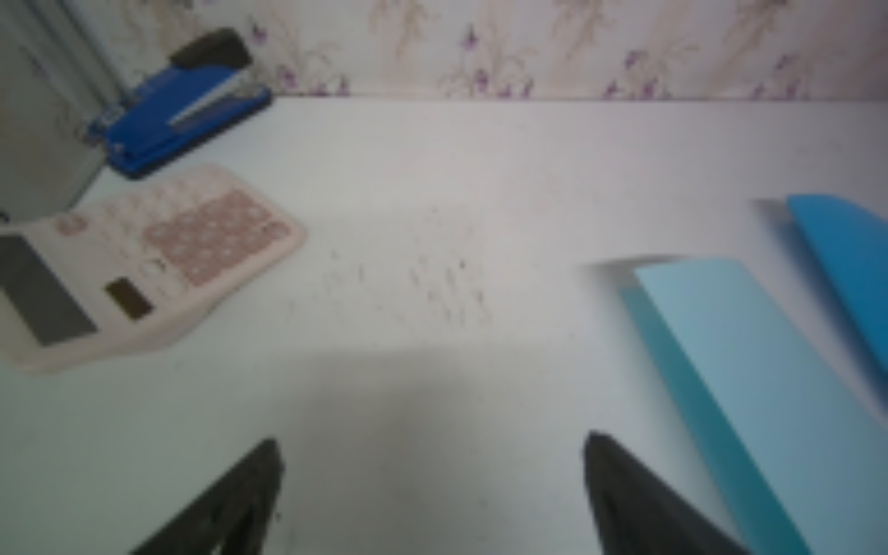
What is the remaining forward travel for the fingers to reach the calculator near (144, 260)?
In the gripper's forward direction, the gap from the tips to the calculator near (144, 260) measures 11.4 cm.
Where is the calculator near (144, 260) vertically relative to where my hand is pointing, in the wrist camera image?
The up/down offset of the calculator near (144, 260) from the tool axis, in the gripper frame, is 0.8 cm up.
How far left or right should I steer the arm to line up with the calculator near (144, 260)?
Compared with the fingertips, the calculator near (144, 260) sits off to the side by 18.3 cm to the left.
